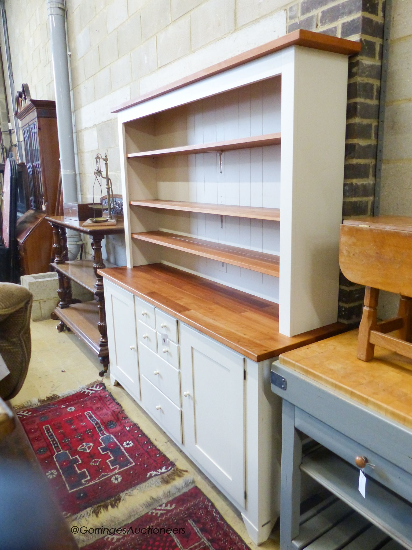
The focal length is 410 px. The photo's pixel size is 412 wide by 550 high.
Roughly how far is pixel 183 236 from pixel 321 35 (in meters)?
1.47

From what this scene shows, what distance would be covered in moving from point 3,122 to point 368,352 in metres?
8.29

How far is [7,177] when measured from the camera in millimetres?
4984

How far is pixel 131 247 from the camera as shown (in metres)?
2.73

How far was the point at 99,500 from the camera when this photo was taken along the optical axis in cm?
181

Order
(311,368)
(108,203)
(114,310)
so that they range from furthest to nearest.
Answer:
1. (108,203)
2. (114,310)
3. (311,368)

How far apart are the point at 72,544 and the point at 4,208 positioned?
483cm

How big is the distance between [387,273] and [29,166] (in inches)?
206

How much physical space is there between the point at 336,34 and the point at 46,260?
13.2 feet

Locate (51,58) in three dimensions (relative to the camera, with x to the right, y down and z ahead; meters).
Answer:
(-1.87, -2.63, 4.99)

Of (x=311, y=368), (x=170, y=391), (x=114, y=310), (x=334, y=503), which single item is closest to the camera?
(x=311, y=368)

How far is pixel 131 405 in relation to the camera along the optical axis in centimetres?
256

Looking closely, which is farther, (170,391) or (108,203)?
(108,203)

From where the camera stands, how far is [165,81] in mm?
2705

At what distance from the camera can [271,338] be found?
1.55 m

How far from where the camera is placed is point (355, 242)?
1255mm

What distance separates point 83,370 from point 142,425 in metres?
0.94

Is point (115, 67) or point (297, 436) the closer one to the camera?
point (297, 436)

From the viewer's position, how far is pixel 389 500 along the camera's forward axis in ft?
3.92

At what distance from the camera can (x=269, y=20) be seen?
1.85 meters

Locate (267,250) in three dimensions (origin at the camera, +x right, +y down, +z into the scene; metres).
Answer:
(0.30, -0.12, 2.00)

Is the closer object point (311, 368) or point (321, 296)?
point (311, 368)

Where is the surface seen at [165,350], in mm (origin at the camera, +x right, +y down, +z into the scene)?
(-200, 370, 2014)
